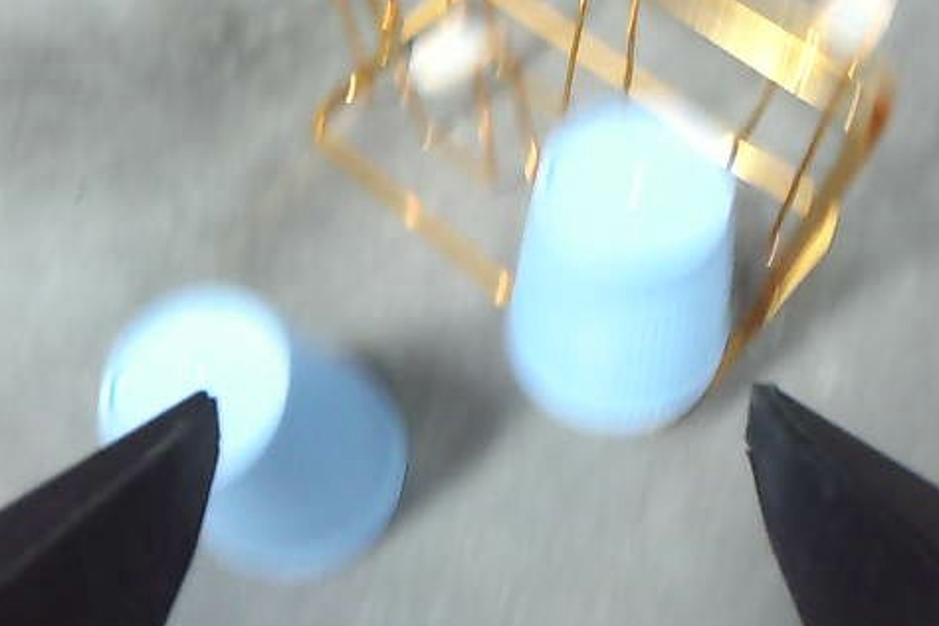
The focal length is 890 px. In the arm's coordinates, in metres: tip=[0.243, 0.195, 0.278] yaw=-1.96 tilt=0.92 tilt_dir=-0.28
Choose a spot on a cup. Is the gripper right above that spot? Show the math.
Cup: pixel (619, 313)
Spot straight below the gripper: (566, 624)
Gap right in the image: about 0.023 m
Gap up in the image: about 0.066 m
Image right, in the arm's axes = (cos(yaw), sin(yaw)) = (cos(-1.96), sin(-1.96)) = (-0.379, -0.925)
Image up, in the arm's axes = (-sin(yaw), cos(yaw)) = (0.925, -0.379)
Move = gap right * image right + gap up * image up = 0.023 * (-0.379, -0.925) + 0.066 * (0.925, -0.379) = (0.052, -0.046) m
Target = tip + move = (0.243, 0.195) + (0.052, -0.046) = (0.295, 0.149) m
Distance to move = sqrt(0.052^2 + (-0.046)^2) = 0.069 m
Lined up (within 0.02 m)? 0.069 >= 0.02, so no
